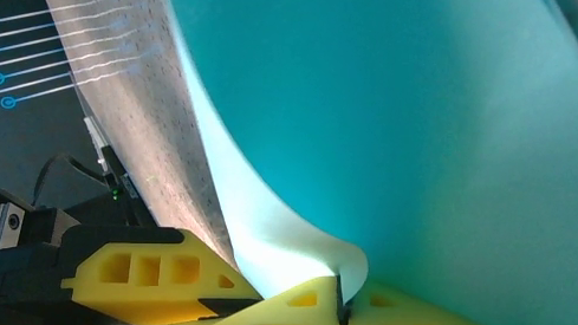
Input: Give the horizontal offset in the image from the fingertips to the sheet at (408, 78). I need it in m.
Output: right: 0.008
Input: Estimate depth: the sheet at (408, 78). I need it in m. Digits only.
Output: 0.062
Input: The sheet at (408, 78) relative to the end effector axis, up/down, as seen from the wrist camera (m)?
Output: up: 0.051
